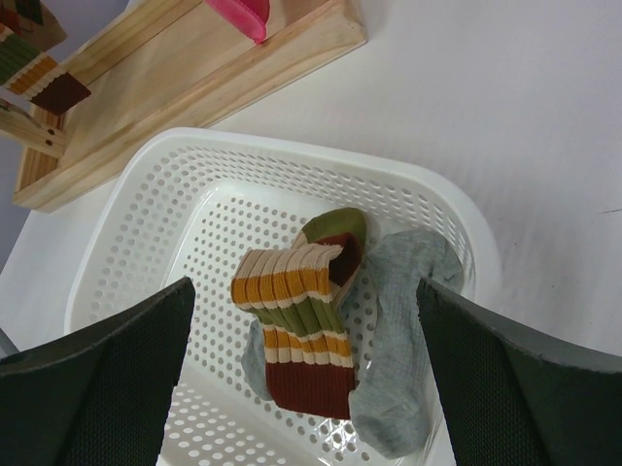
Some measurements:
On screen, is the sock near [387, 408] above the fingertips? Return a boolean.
false
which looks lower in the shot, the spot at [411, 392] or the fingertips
the spot at [411, 392]
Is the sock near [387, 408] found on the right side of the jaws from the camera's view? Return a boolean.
true
